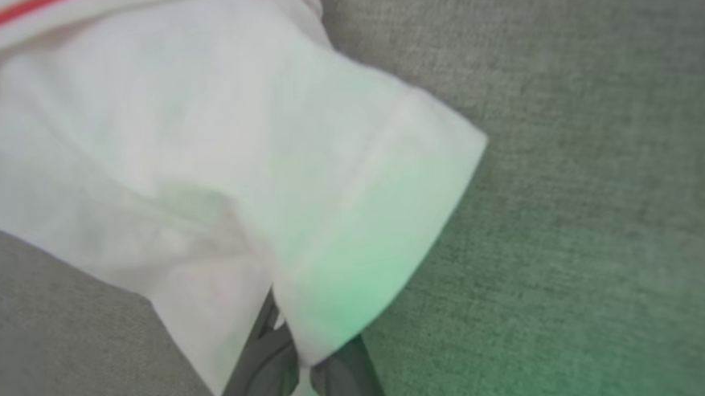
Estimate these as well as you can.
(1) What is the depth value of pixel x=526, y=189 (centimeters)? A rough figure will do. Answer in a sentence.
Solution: Relative to the camera, pixel x=526, y=189 sits at a depth of 10 centimeters.
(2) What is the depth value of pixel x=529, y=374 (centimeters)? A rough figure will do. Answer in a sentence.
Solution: Relative to the camera, pixel x=529, y=374 sits at a depth of 10 centimeters.
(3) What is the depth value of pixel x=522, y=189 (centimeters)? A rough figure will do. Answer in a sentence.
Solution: Relative to the camera, pixel x=522, y=189 sits at a depth of 11 centimeters.
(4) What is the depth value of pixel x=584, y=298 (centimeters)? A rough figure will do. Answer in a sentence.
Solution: Relative to the camera, pixel x=584, y=298 sits at a depth of 10 centimeters.
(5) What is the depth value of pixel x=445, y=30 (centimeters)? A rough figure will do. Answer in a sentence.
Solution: Relative to the camera, pixel x=445, y=30 sits at a depth of 11 centimeters.
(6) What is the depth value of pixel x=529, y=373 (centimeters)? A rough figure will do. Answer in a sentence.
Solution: Relative to the camera, pixel x=529, y=373 sits at a depth of 10 centimeters.
